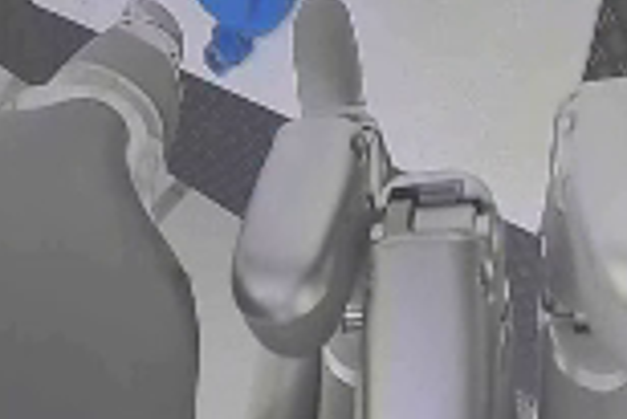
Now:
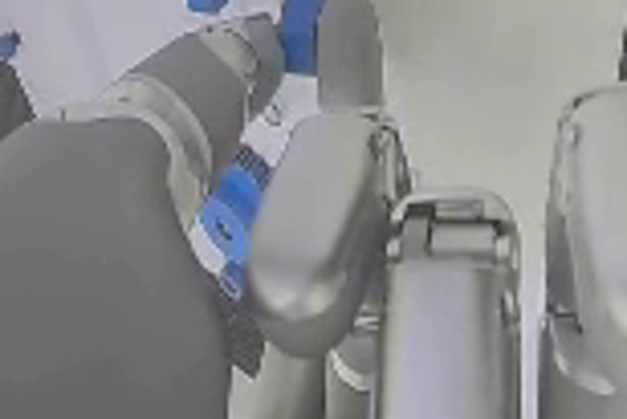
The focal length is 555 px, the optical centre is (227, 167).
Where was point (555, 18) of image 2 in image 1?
out of view
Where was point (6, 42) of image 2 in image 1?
out of view
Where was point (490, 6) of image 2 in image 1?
out of view
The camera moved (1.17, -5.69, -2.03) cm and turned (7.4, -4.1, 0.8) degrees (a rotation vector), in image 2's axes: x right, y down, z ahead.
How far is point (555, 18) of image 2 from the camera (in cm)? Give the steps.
In image 1: out of view, so can't triangulate
Depth ≈ 11.3 cm
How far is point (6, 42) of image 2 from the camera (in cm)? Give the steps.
In image 1: out of view, so can't triangulate
Depth ≈ 31.6 cm
